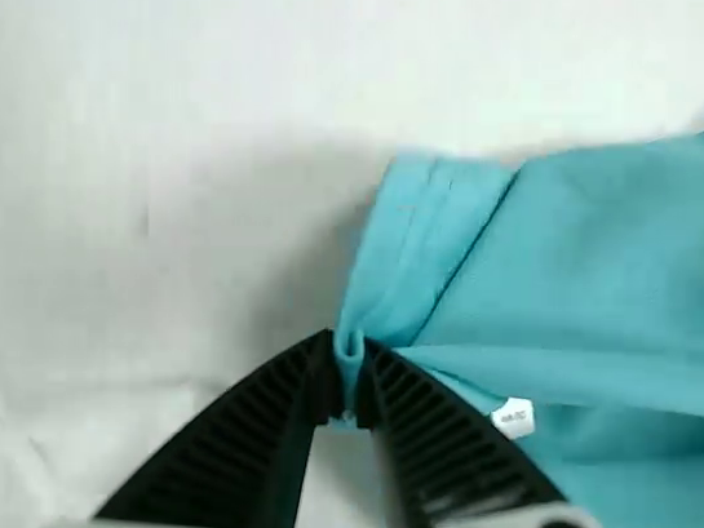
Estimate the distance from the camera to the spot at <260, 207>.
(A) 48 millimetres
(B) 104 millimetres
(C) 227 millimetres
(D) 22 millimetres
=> (C)
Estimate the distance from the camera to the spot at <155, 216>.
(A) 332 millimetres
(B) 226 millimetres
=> (B)
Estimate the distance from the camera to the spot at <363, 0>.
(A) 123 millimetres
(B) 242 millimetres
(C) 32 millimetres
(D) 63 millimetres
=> (B)
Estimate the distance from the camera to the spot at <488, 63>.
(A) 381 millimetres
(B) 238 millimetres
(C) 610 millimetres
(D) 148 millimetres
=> (B)
